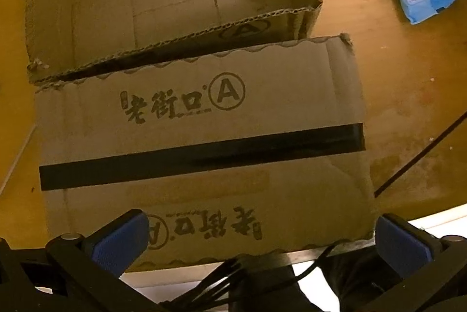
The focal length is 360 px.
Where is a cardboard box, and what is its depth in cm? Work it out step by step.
Pixel: (240, 151)
Opposite edges: (191, 59), (217, 259)
Size in the image = √((217 - 191)² + (259 - 59)²) = 202 px
Real size ≈ 12.6 cm
Distance = focal length × real size / size in the image = 360 × 12.6 / 202 = 22.5 cm
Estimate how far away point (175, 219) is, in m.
0.215
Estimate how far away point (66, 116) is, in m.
0.221
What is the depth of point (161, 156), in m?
0.218
